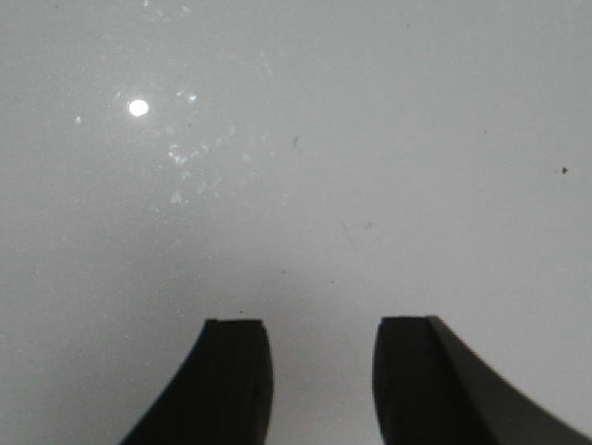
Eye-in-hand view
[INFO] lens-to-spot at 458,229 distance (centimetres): 27.9
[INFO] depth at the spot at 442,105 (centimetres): 30.5
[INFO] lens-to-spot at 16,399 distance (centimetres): 24.3
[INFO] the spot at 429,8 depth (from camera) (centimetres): 32.8
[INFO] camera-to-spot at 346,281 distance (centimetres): 26.7
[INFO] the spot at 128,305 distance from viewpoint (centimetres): 25.9
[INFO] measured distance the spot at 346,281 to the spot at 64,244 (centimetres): 14.1
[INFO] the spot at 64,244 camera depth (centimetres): 26.8
